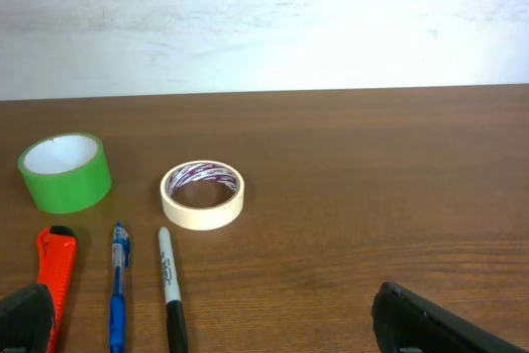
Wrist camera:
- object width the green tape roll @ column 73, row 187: 3.2 inches
